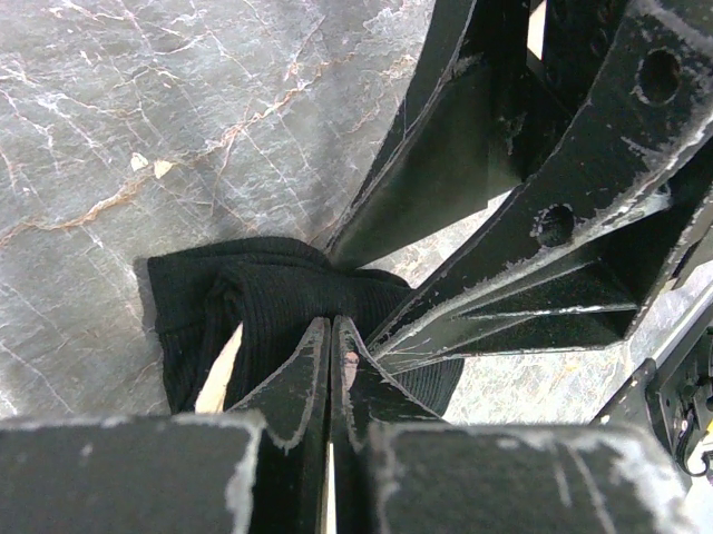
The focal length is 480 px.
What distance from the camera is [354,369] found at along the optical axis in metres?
0.10

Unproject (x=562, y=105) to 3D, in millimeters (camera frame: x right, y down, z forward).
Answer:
(54, -43, 129)

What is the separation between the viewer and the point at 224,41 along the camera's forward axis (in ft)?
0.55

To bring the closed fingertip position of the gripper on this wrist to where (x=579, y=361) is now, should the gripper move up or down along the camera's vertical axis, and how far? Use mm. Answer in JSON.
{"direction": "down", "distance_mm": 38}

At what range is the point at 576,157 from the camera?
91mm

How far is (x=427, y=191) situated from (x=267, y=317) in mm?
65

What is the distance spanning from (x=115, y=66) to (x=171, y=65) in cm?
1.8

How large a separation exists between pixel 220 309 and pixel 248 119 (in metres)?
0.07

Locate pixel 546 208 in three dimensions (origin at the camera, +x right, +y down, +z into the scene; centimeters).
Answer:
(3.9, -1.2, 10.0)

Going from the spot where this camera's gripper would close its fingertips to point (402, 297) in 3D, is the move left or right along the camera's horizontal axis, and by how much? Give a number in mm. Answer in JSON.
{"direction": "right", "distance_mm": 24}

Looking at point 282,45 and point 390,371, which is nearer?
point 390,371

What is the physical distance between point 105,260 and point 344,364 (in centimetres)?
8.4

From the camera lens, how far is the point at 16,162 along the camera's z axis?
0.13m

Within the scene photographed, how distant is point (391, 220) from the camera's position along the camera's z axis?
6.32 inches

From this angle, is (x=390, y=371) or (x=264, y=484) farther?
(x=390, y=371)

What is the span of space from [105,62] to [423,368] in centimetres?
13.8

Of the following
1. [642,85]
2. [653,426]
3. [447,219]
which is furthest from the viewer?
[653,426]

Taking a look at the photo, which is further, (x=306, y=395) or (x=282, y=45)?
(x=282, y=45)

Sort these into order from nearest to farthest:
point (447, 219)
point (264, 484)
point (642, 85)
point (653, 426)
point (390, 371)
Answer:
1. point (264, 484)
2. point (642, 85)
3. point (390, 371)
4. point (447, 219)
5. point (653, 426)

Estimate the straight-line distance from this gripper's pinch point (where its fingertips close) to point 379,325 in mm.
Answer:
17

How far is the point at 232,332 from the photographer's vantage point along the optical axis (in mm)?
138

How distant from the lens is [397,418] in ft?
0.25

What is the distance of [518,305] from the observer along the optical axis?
131 mm

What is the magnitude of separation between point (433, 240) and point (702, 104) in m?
0.16

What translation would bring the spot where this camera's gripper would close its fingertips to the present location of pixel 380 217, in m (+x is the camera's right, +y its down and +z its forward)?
(0.016, -0.035, 0.008)

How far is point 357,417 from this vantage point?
75mm

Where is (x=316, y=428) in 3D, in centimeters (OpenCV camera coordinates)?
(-0.6, 2.4, 7.1)
